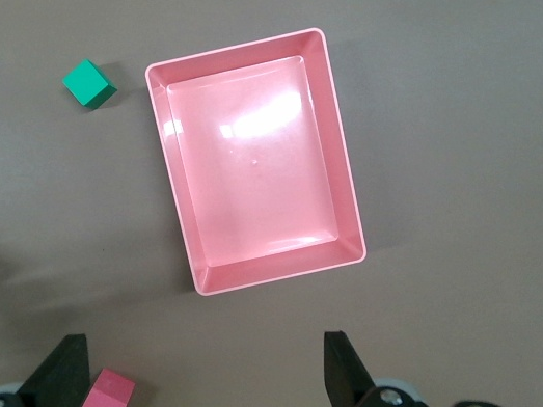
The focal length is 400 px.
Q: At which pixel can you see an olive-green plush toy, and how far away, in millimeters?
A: Not in view
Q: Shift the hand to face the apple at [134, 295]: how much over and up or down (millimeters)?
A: Not in the image
